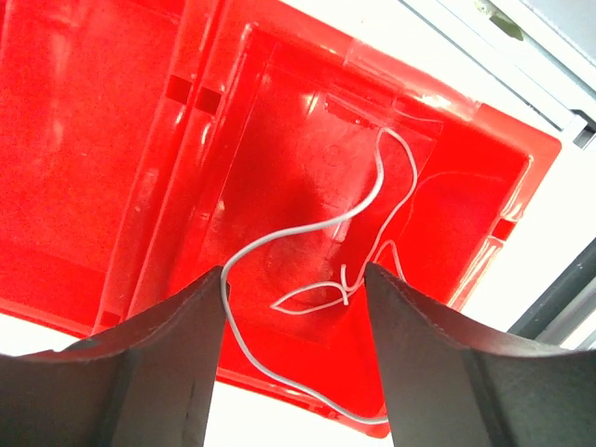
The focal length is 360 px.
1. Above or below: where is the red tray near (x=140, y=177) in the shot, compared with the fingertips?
Above.
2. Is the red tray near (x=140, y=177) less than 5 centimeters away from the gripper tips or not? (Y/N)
N.
